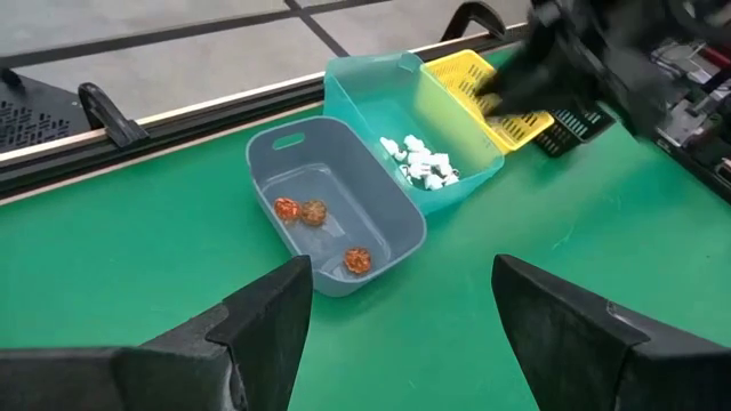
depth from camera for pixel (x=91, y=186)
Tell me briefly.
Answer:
In camera coordinates, pixel (x=91, y=186) has a depth of 31.1 cm.
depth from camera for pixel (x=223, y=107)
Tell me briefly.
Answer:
In camera coordinates, pixel (x=223, y=107) has a depth of 38.4 cm.
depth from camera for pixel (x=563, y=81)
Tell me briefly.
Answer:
In camera coordinates, pixel (x=563, y=81) has a depth of 28.5 cm.
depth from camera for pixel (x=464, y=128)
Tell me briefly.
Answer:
In camera coordinates, pixel (x=464, y=128) has a depth of 42.9 cm.
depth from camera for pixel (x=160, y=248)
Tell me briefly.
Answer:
In camera coordinates, pixel (x=160, y=248) has a depth of 30.0 cm.
